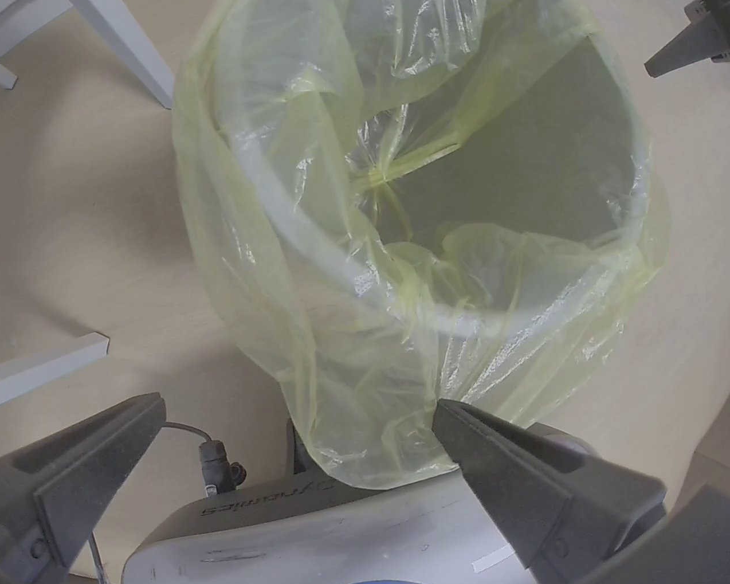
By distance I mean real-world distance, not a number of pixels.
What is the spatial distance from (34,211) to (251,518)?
0.47 metres

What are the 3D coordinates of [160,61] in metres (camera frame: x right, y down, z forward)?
(-0.197, -0.233, 0.198)

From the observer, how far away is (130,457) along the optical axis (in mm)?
64

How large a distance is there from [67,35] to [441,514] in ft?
2.41

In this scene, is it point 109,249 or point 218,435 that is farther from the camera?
point 218,435

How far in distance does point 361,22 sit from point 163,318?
0.35m

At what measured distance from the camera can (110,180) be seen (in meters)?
0.27

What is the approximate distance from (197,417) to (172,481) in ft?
0.41

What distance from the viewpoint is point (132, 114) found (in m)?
0.26

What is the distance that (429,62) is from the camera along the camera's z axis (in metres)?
0.17

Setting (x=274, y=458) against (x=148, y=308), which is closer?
(x=148, y=308)

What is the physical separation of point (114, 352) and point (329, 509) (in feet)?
1.10

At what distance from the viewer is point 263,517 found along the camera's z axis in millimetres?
144

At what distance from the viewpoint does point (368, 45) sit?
0.480 ft

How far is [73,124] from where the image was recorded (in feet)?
0.80

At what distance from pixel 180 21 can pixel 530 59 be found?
0.45 m

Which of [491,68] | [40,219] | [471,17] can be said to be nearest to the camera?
[471,17]

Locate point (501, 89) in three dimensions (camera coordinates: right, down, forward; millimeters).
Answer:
(103, -137, 178)

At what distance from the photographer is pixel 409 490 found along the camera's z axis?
0.494ft

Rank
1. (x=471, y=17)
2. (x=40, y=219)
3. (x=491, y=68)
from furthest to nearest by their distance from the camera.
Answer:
(x=40, y=219), (x=491, y=68), (x=471, y=17)

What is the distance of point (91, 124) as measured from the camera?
0.821ft

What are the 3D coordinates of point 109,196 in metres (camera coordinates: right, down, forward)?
(-0.316, -0.116, 0.271)
